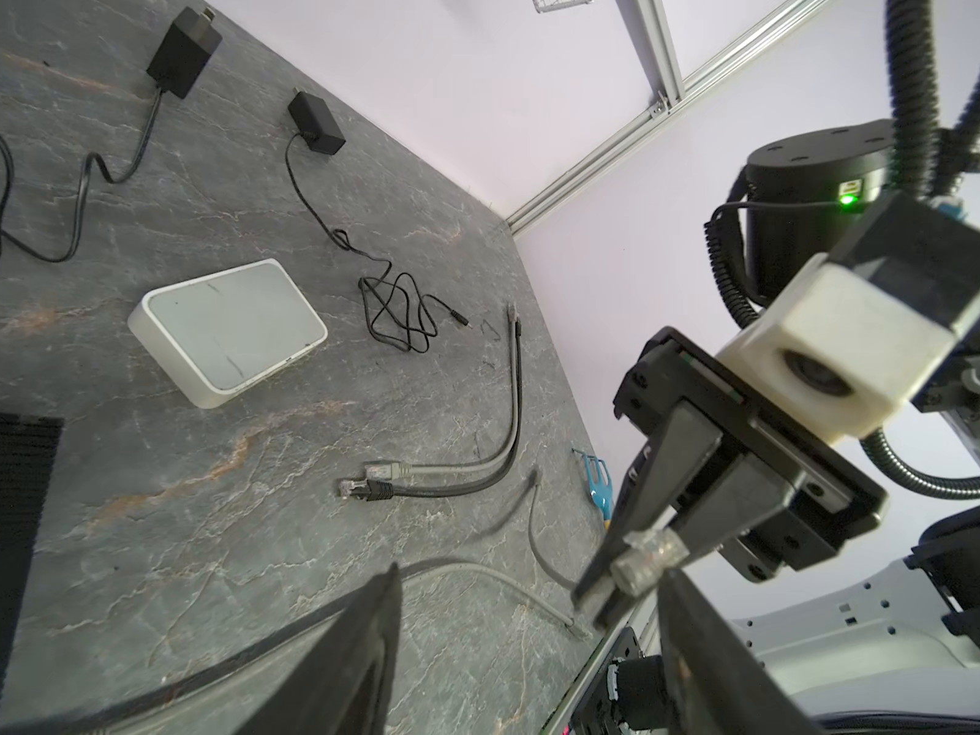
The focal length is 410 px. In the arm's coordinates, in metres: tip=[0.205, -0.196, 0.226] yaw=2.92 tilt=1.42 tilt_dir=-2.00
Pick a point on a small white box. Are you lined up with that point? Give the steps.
Small white box: at (227, 325)
Spot straight below the gripper: (119, 733)
Offset right in the picture: about -0.064 m (measured parallel to the ground, though from here the point appears right of the landing spot)
Offset up in the picture: about 0.181 m
Picture right, in the arm's axes = (cos(yaw), sin(yaw)) = (cos(2.92), sin(2.92)) = (-0.976, 0.220)
Picture up, in the arm's axes = (-sin(yaw), cos(yaw)) = (-0.220, -0.976)
Move = offset right * picture right + offset up * picture up = -0.064 * (-0.976, 0.220) + 0.181 * (-0.220, -0.976) = (0.023, -0.191) m
New position = tip + move = (0.205, -0.196) + (0.023, -0.191) = (0.228, -0.387) m
Distance to move = sqrt(0.023^2 + (-0.191)^2) = 0.192 m
Lined up (within 0.02 m)? 0.192 >= 0.02, so no
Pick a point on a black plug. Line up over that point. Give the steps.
Black plug: at (190, 41)
Spot straight below the gripper: (119, 733)
Offset right in the picture: about -0.197 m (measured parallel to the ground, though from here the point appears right of the landing spot)
Offset up in the picture: about 0.347 m
Picture right, in the arm's axes = (cos(yaw), sin(yaw)) = (cos(2.92), sin(2.92)) = (-0.976, 0.220)
Picture up, in the arm's axes = (-sin(yaw), cos(yaw)) = (-0.220, -0.976)
Move = offset right * picture right + offset up * picture up = -0.197 * (-0.976, 0.220) + 0.347 * (-0.220, -0.976) = (0.116, -0.382) m
New position = tip + move = (0.205, -0.196) + (0.116, -0.382) = (0.321, -0.578) m
Distance to move = sqrt(0.116^2 + (-0.382)^2) = 0.399 m
Lined up before moving (within 0.02 m)? 0.399 >= 0.02, so no
